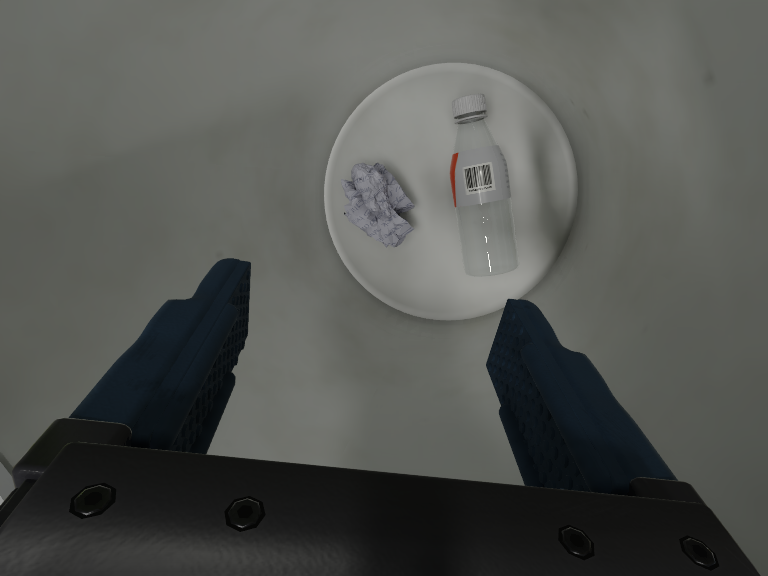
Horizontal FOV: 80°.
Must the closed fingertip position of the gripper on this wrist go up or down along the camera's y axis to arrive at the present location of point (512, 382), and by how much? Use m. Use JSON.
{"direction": "down", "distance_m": 0.019}

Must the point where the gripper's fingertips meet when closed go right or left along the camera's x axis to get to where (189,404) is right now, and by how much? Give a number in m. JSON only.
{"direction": "left", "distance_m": 0.035}

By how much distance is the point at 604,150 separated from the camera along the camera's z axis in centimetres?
35.4

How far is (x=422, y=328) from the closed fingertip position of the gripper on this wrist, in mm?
340

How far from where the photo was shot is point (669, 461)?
0.187 meters

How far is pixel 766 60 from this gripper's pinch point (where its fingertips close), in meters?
0.164

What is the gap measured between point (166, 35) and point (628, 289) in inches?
12.14

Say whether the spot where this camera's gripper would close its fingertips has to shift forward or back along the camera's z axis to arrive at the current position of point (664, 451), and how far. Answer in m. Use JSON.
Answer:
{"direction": "forward", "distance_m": 0.039}

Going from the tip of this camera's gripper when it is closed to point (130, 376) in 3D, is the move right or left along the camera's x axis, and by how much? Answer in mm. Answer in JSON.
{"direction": "left", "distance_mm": 46}

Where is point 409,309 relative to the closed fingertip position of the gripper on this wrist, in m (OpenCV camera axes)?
(0.031, 0.015, 0.360)

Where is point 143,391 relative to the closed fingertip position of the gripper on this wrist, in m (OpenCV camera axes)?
(-0.042, 0.009, -0.069)

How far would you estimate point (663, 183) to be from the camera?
0.263 meters

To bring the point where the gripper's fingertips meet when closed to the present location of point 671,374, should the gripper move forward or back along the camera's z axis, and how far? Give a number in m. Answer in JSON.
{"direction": "forward", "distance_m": 0.061}

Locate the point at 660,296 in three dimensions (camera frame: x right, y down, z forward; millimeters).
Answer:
(152, 5, 251)

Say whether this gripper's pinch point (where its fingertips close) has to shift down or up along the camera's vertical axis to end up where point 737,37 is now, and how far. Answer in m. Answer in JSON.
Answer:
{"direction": "up", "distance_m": 0.103}

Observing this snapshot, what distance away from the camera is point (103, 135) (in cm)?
24.1

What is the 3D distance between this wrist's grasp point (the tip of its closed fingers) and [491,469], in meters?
0.159

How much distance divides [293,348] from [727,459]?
0.923 ft

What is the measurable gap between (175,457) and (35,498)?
0.050 ft

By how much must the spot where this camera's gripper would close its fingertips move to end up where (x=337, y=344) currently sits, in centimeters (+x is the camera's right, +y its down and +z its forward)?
(-3.9, 4.1, 25.2)
